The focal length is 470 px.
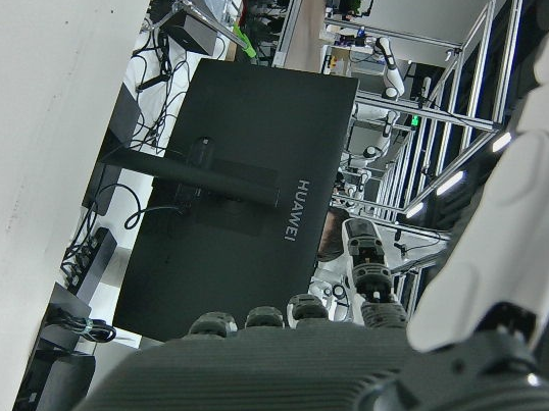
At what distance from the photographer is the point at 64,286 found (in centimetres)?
82.3

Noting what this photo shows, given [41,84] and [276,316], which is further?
[41,84]

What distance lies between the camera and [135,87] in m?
0.917

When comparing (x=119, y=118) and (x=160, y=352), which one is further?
(x=119, y=118)

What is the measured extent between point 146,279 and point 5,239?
12.00 inches

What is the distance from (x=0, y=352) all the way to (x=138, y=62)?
56.2 centimetres

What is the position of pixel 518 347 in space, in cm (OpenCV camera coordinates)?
(4.7, 2.7, 9.0)

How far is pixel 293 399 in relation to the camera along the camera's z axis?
0.096 metres

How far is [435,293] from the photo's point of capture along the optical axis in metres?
0.107

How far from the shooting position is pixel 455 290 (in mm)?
103

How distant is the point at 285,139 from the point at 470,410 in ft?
2.541

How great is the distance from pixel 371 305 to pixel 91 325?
682mm

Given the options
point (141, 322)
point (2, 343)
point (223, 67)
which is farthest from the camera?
point (223, 67)

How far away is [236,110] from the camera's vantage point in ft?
2.870

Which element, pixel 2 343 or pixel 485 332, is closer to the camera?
pixel 485 332

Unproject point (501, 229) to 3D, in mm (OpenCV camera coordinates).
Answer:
(48, 5, 101)

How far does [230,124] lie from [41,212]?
0.386 m

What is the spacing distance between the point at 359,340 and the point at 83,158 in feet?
1.983

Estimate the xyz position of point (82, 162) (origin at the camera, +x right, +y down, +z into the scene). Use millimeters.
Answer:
(-260, -58, 641)

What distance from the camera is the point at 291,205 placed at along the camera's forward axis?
2.634ft

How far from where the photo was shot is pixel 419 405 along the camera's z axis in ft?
0.288

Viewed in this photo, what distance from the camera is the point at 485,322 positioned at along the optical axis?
3.78 inches

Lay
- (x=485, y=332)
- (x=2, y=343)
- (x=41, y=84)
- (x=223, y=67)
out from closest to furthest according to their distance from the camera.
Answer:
1. (x=485, y=332)
2. (x=41, y=84)
3. (x=2, y=343)
4. (x=223, y=67)
